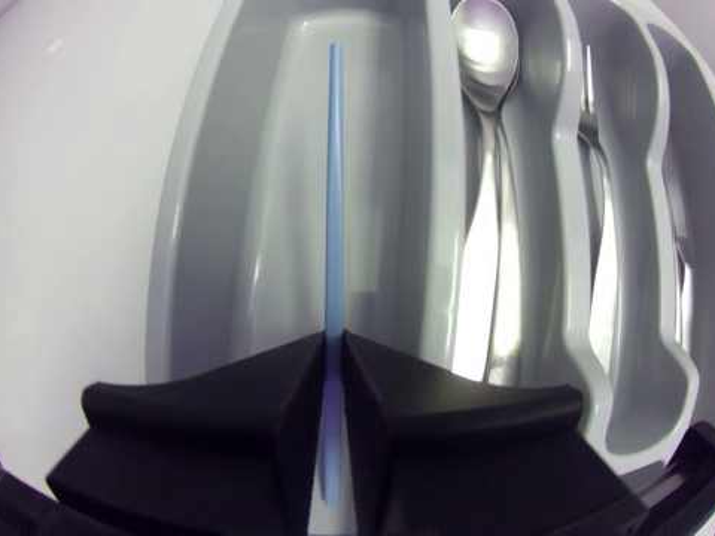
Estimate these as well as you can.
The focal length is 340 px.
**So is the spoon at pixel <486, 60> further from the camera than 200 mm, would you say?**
No.

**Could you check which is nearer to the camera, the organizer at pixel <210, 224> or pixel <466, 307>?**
organizer at pixel <210, 224>

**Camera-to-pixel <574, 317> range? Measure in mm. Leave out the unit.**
113

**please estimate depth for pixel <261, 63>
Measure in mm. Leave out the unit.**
132

